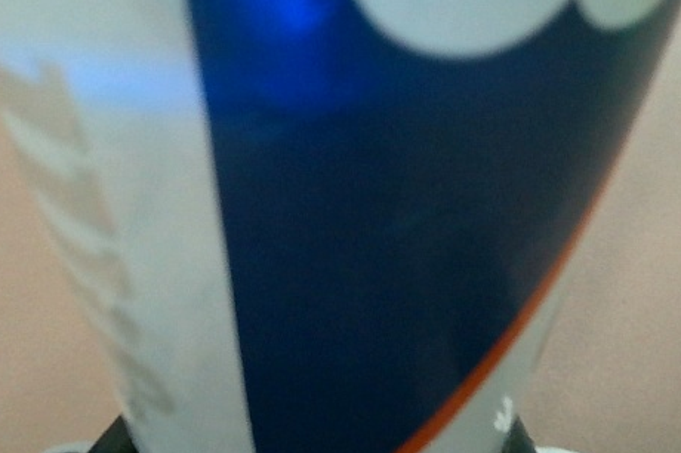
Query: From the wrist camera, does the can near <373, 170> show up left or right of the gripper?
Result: Right.
